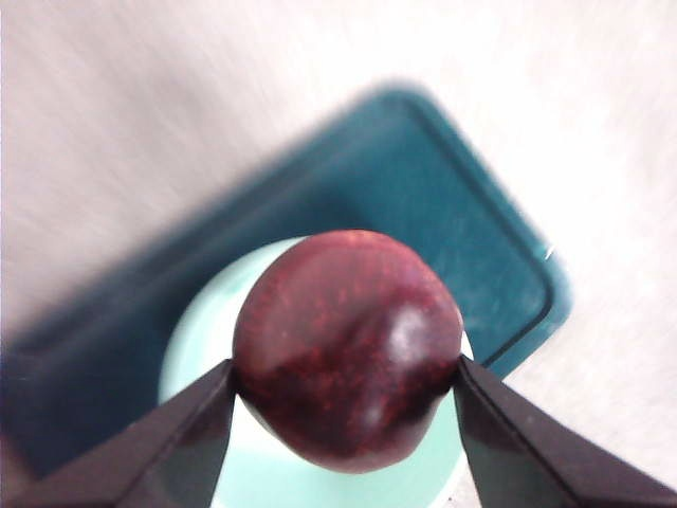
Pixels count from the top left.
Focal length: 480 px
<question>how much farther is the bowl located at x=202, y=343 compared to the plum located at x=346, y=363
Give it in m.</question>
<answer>0.090 metres.</answer>
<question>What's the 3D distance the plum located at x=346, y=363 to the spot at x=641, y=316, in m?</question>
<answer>0.243 metres.</answer>
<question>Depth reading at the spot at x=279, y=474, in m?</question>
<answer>0.212 metres.</answer>
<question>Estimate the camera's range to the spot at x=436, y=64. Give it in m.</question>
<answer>0.286 metres.</answer>
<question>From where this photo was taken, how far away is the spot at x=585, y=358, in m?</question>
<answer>0.269 metres.</answer>
